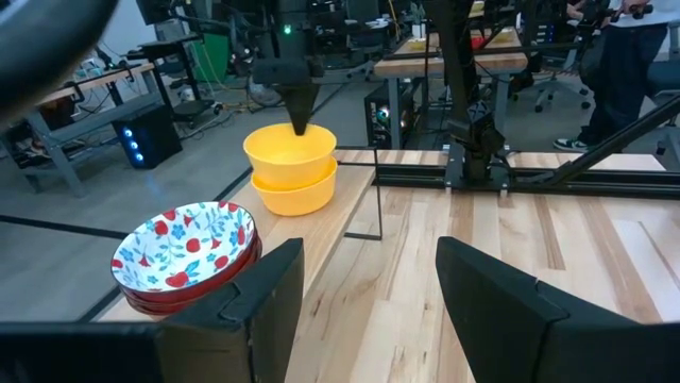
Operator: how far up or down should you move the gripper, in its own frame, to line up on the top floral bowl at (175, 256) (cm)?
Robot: Go 11.8 cm down.
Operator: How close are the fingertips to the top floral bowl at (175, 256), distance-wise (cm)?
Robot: That's about 29.1 cm.
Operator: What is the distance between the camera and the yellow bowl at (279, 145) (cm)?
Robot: Its depth is about 50.0 cm.
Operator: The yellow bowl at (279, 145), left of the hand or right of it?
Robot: Should be left.
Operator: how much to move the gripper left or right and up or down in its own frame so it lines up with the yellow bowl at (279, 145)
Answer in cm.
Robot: It's 10.2 cm left and 4.8 cm down.
